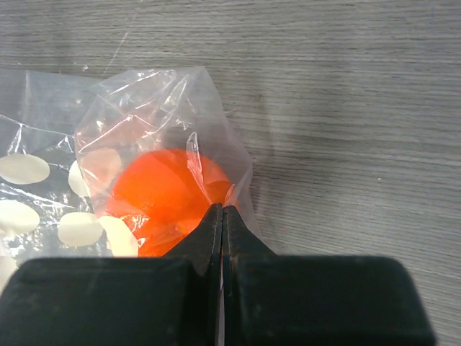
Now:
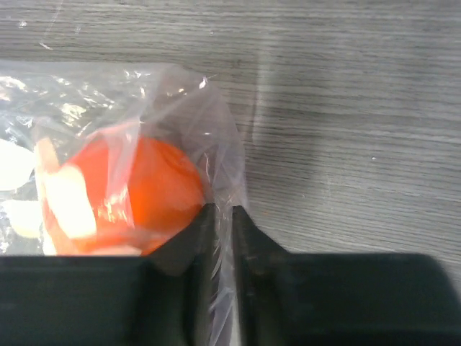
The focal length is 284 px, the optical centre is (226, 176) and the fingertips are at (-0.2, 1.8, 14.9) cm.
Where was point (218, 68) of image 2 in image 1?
[243, 102]
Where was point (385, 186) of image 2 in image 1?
[392, 204]
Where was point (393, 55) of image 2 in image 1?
[391, 90]
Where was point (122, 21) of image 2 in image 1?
[165, 64]
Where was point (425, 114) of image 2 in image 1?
[423, 139]
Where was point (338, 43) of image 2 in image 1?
[344, 81]
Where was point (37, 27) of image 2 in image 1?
[96, 69]
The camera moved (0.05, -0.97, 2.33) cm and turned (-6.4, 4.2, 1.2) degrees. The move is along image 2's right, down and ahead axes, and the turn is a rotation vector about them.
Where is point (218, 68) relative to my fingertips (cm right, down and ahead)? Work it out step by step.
Same point in image 1: (243, 102)
Lens distortion: small
Without the rotation = (243, 102) rotated by (6.4, -4.2, -1.2) degrees = (220, 67)
Parallax in x = 220 - 218 = 2 px, too small to triangulate
Depth by eye ~ 15.1 cm
Right of the camera = (x - centre x) * depth / focal length = (218 - 226) * 15.1 / 284 = -0.4 cm
Down from the camera = (y - centre y) * depth / focal length = (68 - 176) * 15.1 / 284 = -5.7 cm
From the fingertips = (right, down, depth) - fingertips = (-0.4, -5.7, 15.1) - (-0.2, 1.8, 14.9) = (-0.2, -7.5, 0.2) cm
Between the fingers? no
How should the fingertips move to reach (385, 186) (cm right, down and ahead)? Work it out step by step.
Same point in image 1: (392, 204)
Lens distortion: small
Without the rotation = (392, 204) rotated by (6.4, -4.2, -1.2) degrees = (365, 169)
Parallax in x = 365 - 385 = -20 px
Pixels from centre = 365 - 226 = 139 px
Depth = (focal length * move right - pixels from centre * move ahead) / parallax = (284 * 0.05 - 139 * 2.33) / (-20) = (14.2 - 323.87) / (-20) = -309.67 / (-20) = 15.5 cm
Right of the camera = (x - centre x) * depth / focal length = (385 - 226) * 15.5 / 284 = 8.7 cm
Down from the camera = (y - centre y) * depth / focal length = (186 - 176) * 15.5 / 284 = 0.5 cm
From the fingertips = (right, down, depth) - fingertips = (8.7, 0.5, 15.5) - (-0.2, 1.8, 14.9) = (8.9, -1.3, 0.6) cm
Between the fingers? no
